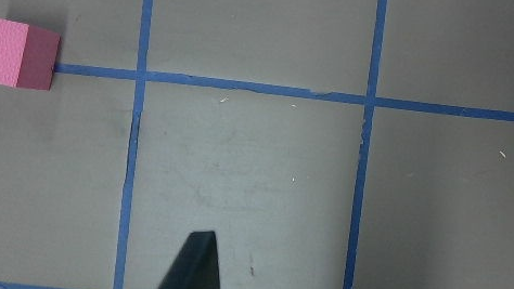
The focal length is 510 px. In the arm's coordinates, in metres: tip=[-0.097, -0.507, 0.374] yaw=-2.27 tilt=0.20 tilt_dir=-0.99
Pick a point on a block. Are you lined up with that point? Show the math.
Block: pixel (16, 53)
Spot straight below the gripper: (331, 150)
Gap right in the image ≈ -0.289 m
Gap up in the image ≈ 0.097 m
Image right, in the arm's axes = (cos(yaw), sin(yaw)) = (cos(-2.27), sin(-2.27)) = (-0.644, -0.765)
Image up, in the arm's axes = (-sin(yaw), cos(yaw)) = (0.765, -0.644)
Move = gap right · image right + gap up · image up = -0.289 · (-0.644, -0.765) + 0.097 · (0.765, -0.644) = (0.260, 0.159) m
Target = tip + move = (-0.097, -0.507) + (0.260, 0.159) = (0.163, -0.348) m
Length of the move = √(0.260² + 0.159²) = 0.305 m
Lined up (within 0.02 m)? 0.305 ≥ 0.02, so no
